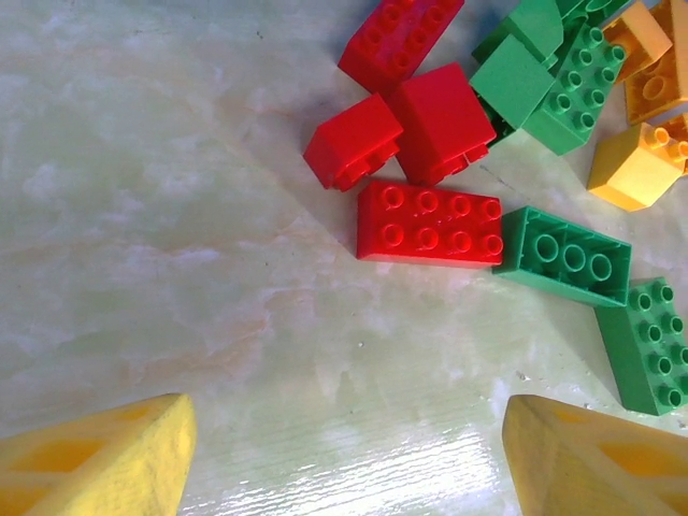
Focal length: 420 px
The vertical direction in the image that takes the gripper toward the green brick at (562, 123) is up.
Best lateral move for the gripper to line up with the green brick at (562, 123): right.
Side of the gripper the green lego at (641, 332) is on (as seen in the image): right
The answer for where the green lego at (641, 332) is vertically in the image relative to the green brick at (562, 123) is down.
